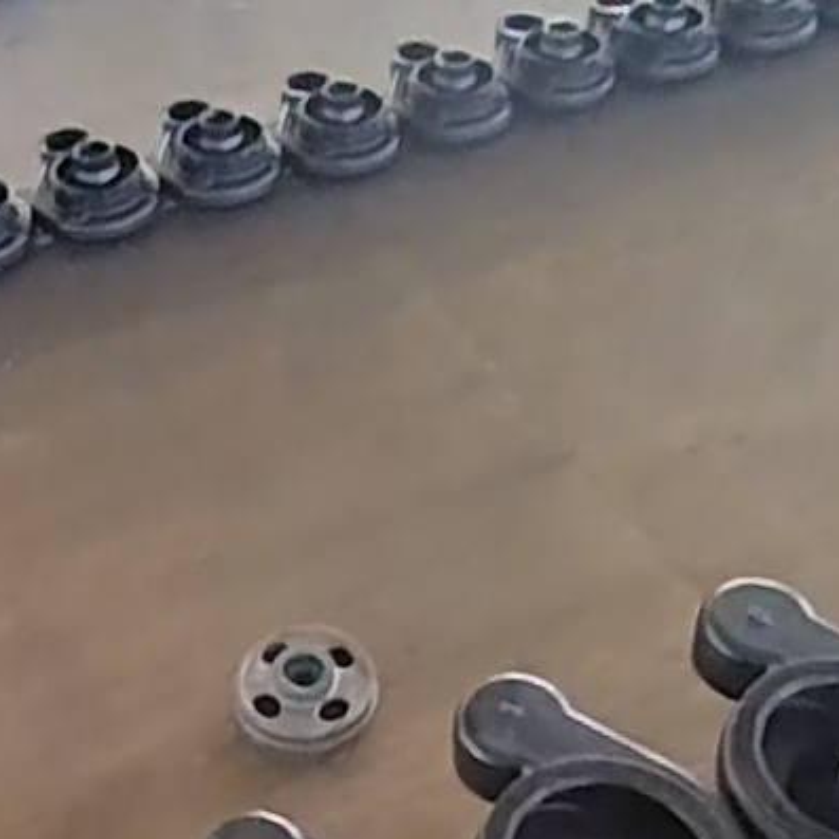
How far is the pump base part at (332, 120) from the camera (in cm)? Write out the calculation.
Opposite edges: (279, 128), (400, 128)
Real size ≈ 12.4 cm
Size in pixels = 400 - 279 = 121 px
Focal length ≈ 1340 px
Depth = focal length · real size / size in pixels = 1340 · 12.4 / 121 = 137.3 cm
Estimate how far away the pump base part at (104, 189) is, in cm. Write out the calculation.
Opposite edges: (37, 189), (159, 189)
Real size ≈ 12.1 cm
Size in pixels = 159 - 37 = 122 px
Depth = focal length · real size / size in pixels = 1340 · 12.1 / 122 = 132.9 cm
